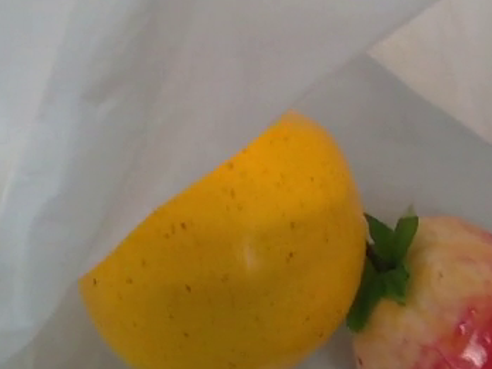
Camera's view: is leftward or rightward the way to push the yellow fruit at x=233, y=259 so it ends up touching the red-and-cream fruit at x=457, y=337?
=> rightward
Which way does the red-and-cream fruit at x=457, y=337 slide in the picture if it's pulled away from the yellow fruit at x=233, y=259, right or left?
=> right
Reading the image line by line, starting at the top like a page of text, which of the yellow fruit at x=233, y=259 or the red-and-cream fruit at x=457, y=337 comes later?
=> the red-and-cream fruit
